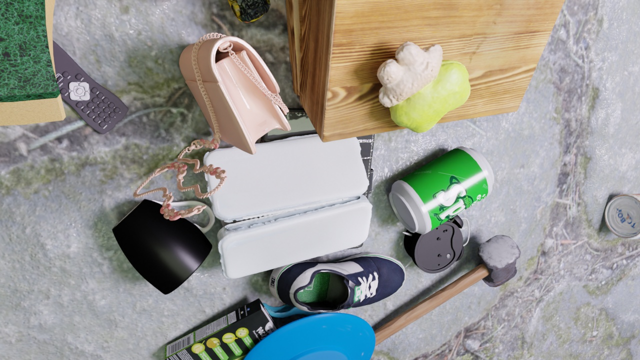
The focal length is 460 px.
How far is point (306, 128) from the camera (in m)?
0.631
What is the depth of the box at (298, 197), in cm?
59.1
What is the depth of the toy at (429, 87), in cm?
47.7
